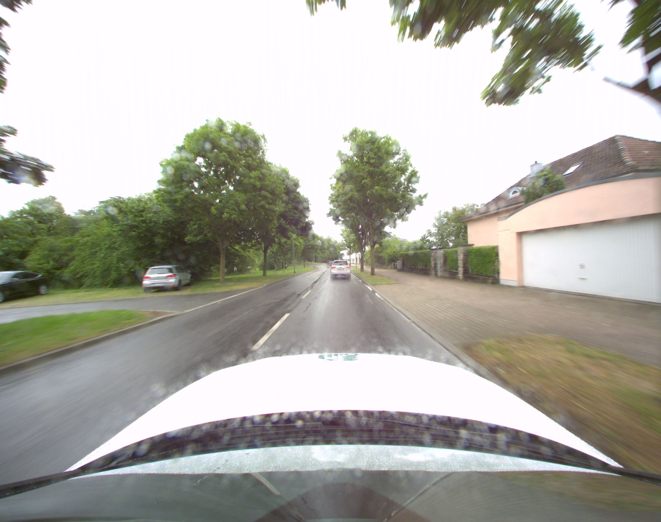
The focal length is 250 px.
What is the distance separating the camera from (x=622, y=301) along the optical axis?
21.7ft

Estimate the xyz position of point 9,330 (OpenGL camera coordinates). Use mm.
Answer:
(-7583, -1622, -5750)

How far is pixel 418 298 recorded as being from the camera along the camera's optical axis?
29.8 ft

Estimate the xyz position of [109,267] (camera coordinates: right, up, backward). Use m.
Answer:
(-14.48, -0.50, -15.87)

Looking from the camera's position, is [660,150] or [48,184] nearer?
[660,150]

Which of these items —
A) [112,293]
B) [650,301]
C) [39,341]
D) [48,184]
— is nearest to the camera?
[39,341]

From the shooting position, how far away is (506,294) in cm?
854

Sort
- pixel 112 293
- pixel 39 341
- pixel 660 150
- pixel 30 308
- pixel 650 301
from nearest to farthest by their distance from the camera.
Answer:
pixel 660 150 → pixel 39 341 → pixel 650 301 → pixel 30 308 → pixel 112 293

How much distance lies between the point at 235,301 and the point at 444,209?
3303 centimetres

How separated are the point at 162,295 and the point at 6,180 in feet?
30.2

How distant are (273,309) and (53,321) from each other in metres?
5.58

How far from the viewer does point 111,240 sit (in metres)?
17.1

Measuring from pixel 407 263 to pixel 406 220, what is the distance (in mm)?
9887

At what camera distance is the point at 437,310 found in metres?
6.86

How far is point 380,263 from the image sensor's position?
1734 inches

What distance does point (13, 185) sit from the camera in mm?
4889

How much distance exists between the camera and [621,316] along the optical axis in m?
5.13

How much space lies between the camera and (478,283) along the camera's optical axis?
1224 cm

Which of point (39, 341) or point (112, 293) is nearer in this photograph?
point (39, 341)

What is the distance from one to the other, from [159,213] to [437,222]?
3294cm

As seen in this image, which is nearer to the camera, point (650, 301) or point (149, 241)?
point (650, 301)

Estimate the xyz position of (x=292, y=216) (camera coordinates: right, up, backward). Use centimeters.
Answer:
(-430, 438, -2522)

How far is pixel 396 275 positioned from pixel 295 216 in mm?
11945
